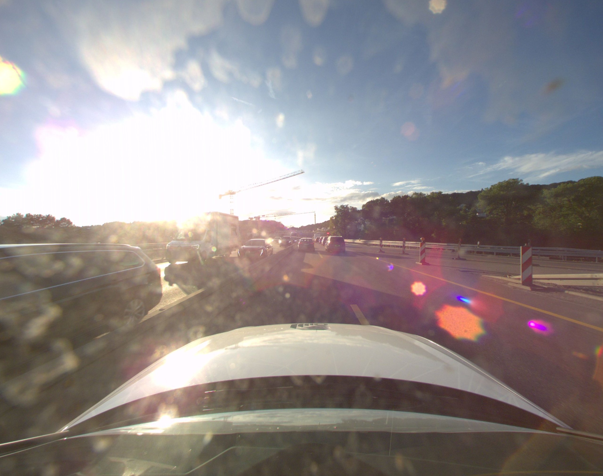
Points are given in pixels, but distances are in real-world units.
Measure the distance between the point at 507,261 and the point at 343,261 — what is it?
1025 centimetres

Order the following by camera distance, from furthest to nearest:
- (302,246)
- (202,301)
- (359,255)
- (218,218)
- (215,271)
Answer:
(302,246) > (359,255) > (218,218) > (215,271) > (202,301)

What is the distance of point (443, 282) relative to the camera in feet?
23.7

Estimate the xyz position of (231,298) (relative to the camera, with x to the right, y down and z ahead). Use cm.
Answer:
(-164, 139, 537)

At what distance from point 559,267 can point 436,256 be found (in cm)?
655

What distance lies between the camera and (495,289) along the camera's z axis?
627cm

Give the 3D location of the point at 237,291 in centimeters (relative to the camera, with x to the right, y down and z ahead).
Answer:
(-164, 134, 585)

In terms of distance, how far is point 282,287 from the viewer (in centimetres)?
692

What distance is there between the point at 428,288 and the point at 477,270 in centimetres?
499

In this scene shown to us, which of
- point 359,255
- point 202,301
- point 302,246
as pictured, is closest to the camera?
point 202,301

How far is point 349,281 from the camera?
7765 mm

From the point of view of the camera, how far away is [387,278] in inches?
319

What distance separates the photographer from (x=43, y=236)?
693 inches

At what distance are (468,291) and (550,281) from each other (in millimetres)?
2819

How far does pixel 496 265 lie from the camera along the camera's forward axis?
11558mm

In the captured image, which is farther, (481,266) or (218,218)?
(218,218)

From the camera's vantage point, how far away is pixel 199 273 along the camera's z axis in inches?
395

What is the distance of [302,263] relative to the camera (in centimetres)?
1292

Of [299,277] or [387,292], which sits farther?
[299,277]

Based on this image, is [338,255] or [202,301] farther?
[338,255]

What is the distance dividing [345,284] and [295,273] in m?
2.93

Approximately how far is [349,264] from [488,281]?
5.96 metres

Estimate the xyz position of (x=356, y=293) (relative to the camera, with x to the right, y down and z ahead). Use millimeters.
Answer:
(1435, 1440, 5961)
